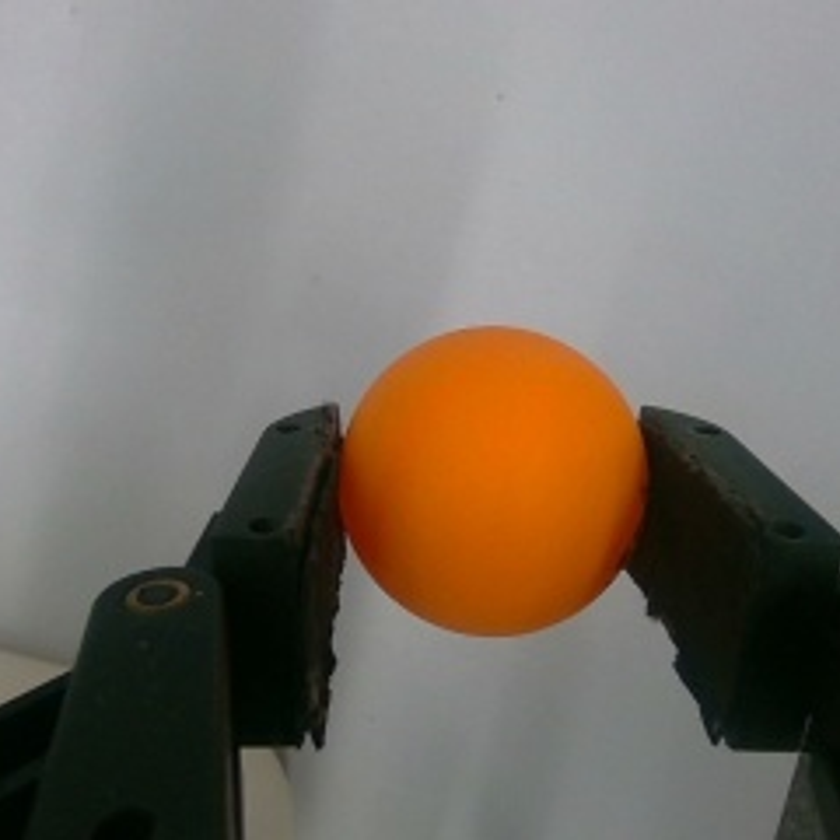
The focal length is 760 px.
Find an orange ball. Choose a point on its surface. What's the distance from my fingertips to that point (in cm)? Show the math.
Where the fingertips would meet: pixel (488, 471), depth ≈ 11.4 cm
Orange ball: pixel (491, 449), depth ≈ 7.6 cm
Forward = object depth − fingertip depth = 7.6 − 11.4 = -3.8 cm
Right of the fingertips ≈ -0.3 cm
Down from the fingertips ≈ -0.5 cm
Distance = √(forward² + right² + down²) = √((-3.8)² + (-0.3)² + (-0.5)²) = 3.8 cm
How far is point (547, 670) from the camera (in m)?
0.23
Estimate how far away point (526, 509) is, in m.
0.08
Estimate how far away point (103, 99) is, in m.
0.22
